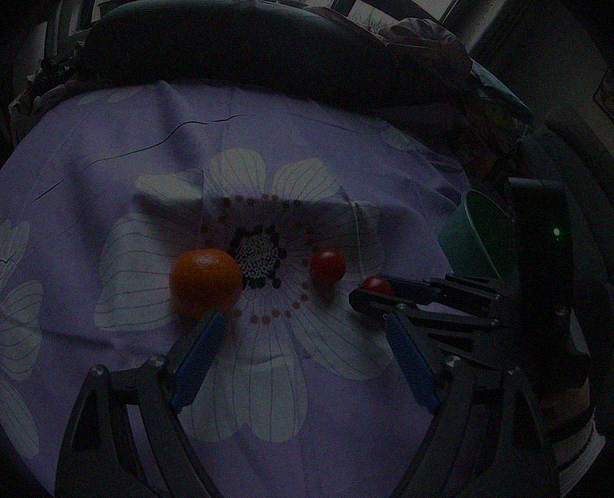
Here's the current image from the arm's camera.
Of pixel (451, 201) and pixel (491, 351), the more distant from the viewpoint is pixel (451, 201).
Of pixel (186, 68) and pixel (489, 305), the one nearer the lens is pixel (489, 305).
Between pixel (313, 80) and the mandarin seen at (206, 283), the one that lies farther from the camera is pixel (313, 80).
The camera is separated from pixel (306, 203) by 18.9 cm.
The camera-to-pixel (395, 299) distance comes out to 15.1 cm.
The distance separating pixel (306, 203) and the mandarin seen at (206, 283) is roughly 10.5 cm.
